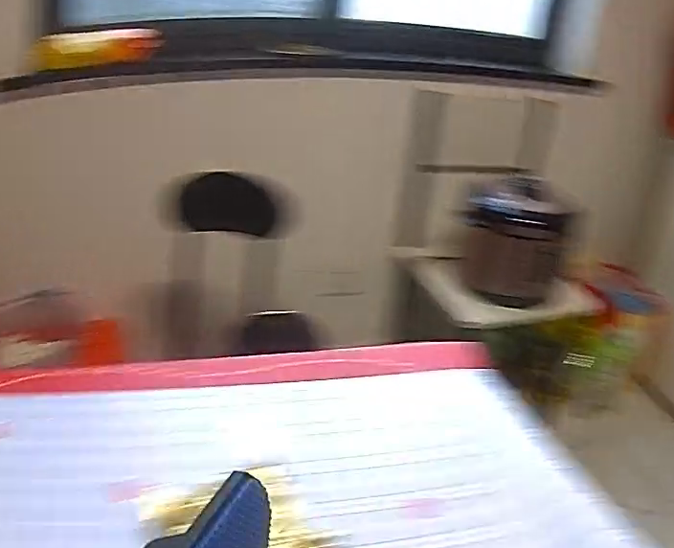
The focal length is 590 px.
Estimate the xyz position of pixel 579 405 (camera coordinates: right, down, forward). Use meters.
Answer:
(0.716, 0.396, 1.628)

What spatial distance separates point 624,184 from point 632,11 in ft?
1.898

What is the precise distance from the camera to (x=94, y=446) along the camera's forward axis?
1.747 ft

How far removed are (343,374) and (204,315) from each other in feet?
3.177

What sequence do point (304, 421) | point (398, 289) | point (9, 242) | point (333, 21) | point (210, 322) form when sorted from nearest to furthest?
point (304, 421), point (9, 242), point (333, 21), point (210, 322), point (398, 289)

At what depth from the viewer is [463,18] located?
1.517m

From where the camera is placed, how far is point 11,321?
130.3 cm

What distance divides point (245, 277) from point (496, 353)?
73.9cm

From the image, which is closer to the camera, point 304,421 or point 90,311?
point 304,421

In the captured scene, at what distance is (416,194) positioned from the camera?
1.566 m

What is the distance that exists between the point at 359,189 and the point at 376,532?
113.8cm

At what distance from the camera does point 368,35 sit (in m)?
1.439

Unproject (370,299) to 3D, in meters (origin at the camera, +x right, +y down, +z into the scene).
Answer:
(0.097, 0.072, 1.690)

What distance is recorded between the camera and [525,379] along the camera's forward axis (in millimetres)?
1707

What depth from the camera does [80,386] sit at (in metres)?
0.609

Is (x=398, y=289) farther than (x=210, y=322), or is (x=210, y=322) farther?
(x=398, y=289)

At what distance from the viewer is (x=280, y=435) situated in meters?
0.560

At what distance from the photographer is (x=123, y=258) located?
4.585 feet

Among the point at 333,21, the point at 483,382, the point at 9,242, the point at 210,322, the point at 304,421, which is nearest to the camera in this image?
the point at 304,421

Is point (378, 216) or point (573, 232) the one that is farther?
point (378, 216)

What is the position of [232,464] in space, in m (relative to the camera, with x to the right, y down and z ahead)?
(-0.104, 0.170, 0.523)

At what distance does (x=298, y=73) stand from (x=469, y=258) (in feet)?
1.969

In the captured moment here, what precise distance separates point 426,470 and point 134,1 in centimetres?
123.3
